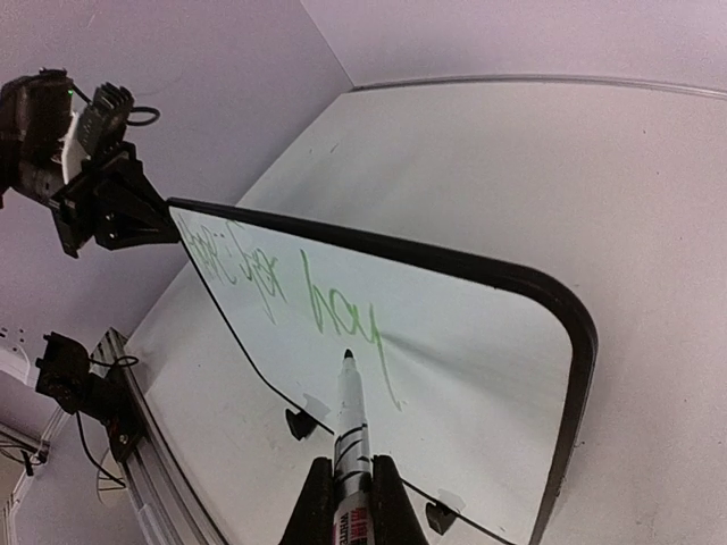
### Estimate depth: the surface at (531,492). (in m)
0.142 metres

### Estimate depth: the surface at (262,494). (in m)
0.328 metres

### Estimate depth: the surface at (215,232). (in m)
0.223 metres

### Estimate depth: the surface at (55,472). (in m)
0.511 metres

